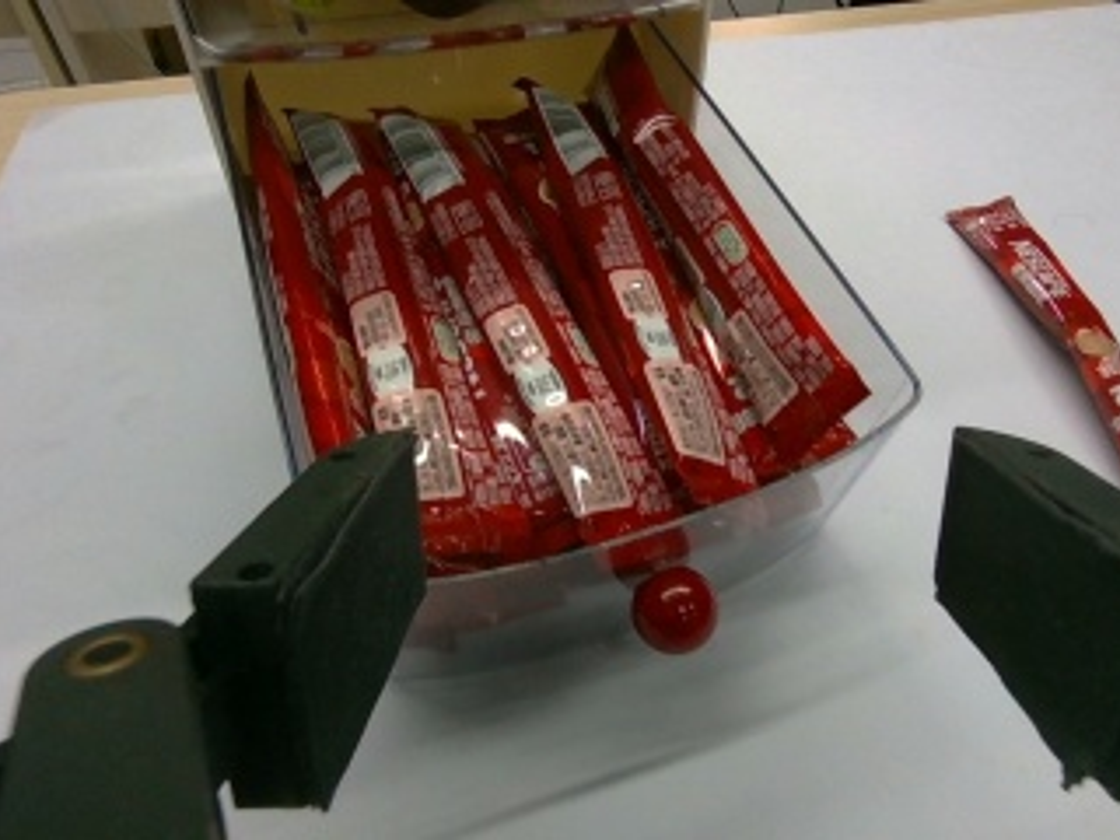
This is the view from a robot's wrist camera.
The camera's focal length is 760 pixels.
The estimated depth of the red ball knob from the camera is 0.149 metres.
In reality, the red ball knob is 0.017 metres wide.
